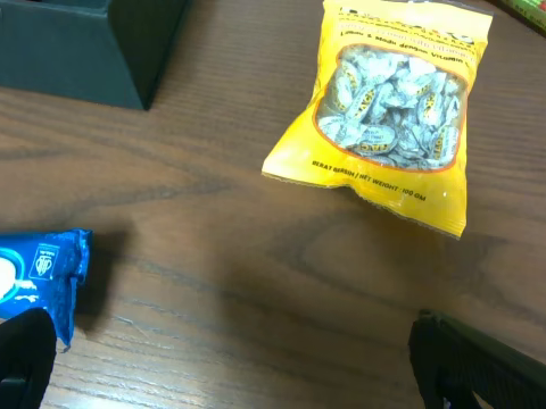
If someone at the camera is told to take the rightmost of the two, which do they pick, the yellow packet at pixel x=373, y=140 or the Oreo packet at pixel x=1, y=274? The yellow packet
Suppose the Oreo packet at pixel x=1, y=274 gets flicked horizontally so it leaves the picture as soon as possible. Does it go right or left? Left
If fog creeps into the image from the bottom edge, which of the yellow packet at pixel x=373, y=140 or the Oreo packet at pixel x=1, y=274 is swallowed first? The Oreo packet
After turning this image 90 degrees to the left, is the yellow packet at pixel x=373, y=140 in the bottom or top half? Top
